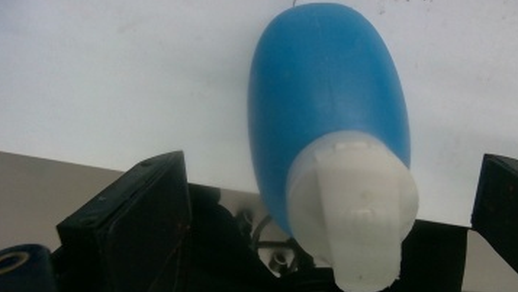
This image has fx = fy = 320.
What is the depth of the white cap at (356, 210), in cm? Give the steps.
Physical size ≈ 3.3 cm
Edge pixels: (301, 151), (400, 257)
Size in pixels = √((400 - 301)² + (257 - 151)²) = 145 px
Depth = focal length · physical size / size in pixels = 320 · 3.3 / 145 = 7.3 cm
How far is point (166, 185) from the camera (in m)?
0.08
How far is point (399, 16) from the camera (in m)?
0.23
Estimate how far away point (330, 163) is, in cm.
7.0
